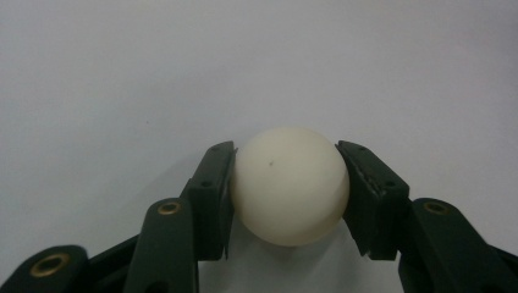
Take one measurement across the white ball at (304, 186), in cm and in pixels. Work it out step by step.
Real span ≈ 3.2 cm
Edge pixels: (231, 186), (348, 186)
Apparent span = 348 - 231 = 117 px
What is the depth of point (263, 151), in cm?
6.8
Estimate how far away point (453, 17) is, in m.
0.204
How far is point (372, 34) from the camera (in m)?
0.180
